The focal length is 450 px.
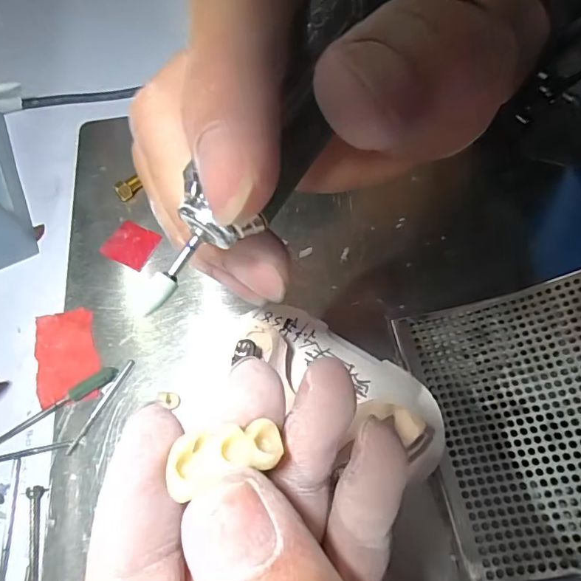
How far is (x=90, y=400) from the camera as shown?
0.637 ft

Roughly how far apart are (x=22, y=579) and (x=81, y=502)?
0.030m

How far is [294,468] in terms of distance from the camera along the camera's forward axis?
0.320 feet

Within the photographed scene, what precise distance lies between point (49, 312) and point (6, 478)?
71 mm

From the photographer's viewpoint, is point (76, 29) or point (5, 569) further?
point (76, 29)

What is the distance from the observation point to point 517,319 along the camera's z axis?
0.192 meters

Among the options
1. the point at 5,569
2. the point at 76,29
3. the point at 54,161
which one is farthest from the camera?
the point at 76,29

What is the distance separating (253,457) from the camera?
0.292 feet

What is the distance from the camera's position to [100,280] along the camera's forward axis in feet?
0.712

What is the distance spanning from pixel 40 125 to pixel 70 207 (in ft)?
0.225

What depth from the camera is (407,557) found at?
0.177 metres

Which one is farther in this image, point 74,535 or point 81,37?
point 81,37

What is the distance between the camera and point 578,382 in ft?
0.579

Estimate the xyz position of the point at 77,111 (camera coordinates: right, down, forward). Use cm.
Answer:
(-13.2, -11.1, 26.3)

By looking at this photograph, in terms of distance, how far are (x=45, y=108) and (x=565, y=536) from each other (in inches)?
12.98

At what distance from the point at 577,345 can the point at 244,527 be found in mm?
155

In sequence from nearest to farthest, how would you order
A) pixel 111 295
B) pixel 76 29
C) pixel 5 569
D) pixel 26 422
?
1. pixel 5 569
2. pixel 26 422
3. pixel 111 295
4. pixel 76 29

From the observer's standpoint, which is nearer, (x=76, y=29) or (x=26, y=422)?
(x=26, y=422)

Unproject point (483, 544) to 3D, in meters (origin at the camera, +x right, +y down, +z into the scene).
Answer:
(0.067, 0.089, 0.170)

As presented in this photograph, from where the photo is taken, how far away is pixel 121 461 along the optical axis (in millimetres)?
81

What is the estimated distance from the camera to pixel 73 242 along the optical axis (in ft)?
0.740

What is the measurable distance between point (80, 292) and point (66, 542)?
104 millimetres

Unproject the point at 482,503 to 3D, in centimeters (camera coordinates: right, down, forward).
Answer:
(6.9, 7.6, 17.4)
